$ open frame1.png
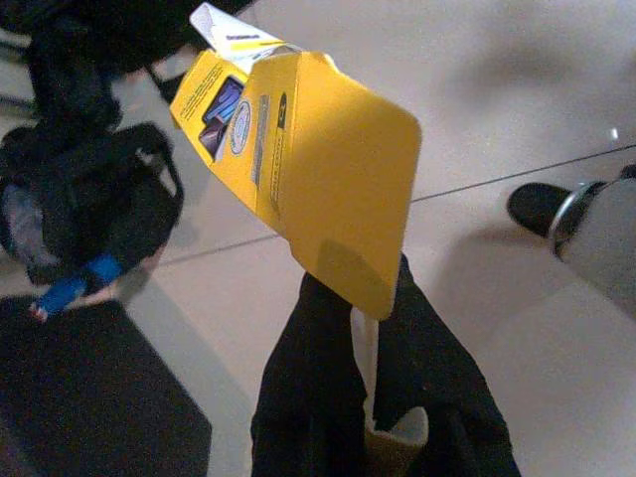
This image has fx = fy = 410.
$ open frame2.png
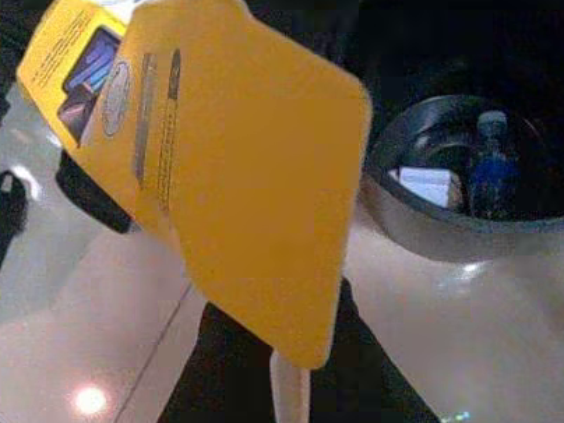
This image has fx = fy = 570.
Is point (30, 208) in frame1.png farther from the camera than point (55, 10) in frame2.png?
Yes
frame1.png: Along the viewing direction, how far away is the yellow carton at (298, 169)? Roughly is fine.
78 mm
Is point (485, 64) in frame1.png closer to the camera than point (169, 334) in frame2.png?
Yes
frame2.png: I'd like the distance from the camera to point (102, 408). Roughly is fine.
683 mm
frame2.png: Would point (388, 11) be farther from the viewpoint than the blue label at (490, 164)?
No
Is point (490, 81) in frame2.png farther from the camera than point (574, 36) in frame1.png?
Yes
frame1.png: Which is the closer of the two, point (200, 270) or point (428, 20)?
Point (428, 20)
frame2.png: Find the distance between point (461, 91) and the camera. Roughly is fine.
669 mm
